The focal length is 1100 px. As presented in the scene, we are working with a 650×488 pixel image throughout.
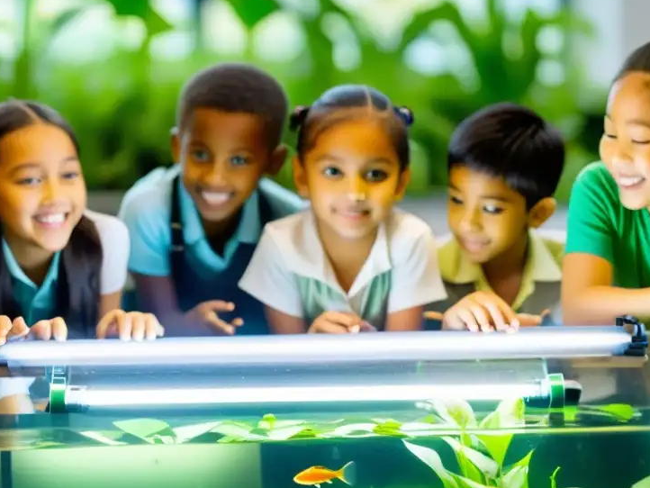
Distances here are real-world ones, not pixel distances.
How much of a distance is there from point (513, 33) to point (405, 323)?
79 centimetres

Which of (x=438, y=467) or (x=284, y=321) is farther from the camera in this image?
(x=284, y=321)

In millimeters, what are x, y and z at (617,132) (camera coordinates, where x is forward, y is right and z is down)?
(2575, 684, -260)

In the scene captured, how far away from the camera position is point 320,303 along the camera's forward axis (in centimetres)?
258

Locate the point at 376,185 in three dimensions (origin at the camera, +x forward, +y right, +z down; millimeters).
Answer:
(2557, 120, -135)

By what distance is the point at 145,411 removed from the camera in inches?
80.5

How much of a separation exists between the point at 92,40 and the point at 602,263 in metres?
1.35

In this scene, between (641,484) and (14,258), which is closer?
(641,484)

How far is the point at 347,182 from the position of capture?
255 centimetres

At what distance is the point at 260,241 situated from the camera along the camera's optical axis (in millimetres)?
2592

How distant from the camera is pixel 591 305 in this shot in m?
2.55

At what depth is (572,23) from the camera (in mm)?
2763

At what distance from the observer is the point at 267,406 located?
2.08 metres

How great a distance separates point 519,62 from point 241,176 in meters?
0.75

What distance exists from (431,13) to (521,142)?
395 millimetres

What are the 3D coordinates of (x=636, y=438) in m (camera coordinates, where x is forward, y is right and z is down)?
(2.03, 0.58, 0.36)

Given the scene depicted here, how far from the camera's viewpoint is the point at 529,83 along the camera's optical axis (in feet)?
8.94

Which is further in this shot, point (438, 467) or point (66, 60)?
point (66, 60)

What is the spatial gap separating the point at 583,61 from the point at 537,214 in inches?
17.0

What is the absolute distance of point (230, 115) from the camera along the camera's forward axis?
2.57 meters

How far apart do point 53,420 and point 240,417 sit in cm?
35
